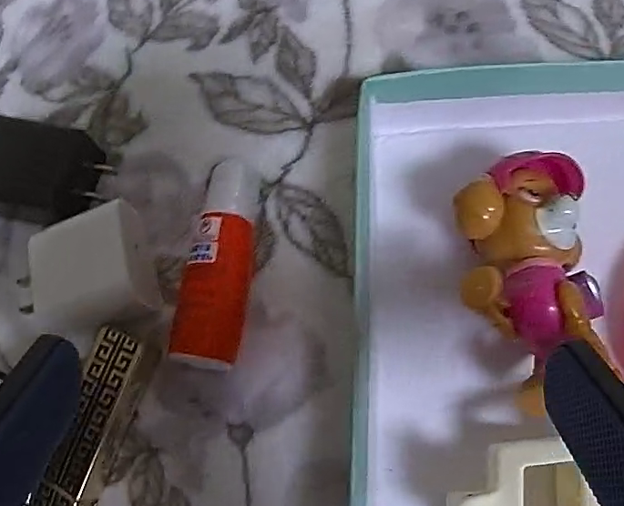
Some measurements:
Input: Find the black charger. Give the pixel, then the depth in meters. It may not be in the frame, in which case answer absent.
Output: (x=34, y=166), 0.209 m
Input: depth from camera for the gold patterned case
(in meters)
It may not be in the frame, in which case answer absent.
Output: 0.180 m
